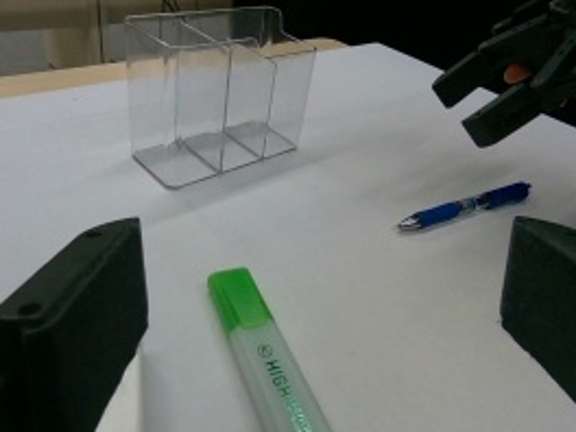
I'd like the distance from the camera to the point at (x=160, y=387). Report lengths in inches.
8.3 inches from the camera.
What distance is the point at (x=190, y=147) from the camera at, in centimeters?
Looks like 32.0 centimeters.
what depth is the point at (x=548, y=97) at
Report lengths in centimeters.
It's roughly 26.7 centimeters from the lens.
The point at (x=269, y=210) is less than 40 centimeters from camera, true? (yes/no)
Yes
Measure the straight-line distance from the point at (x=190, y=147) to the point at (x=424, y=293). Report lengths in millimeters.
178 millimeters
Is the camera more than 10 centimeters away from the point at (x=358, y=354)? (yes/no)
Yes
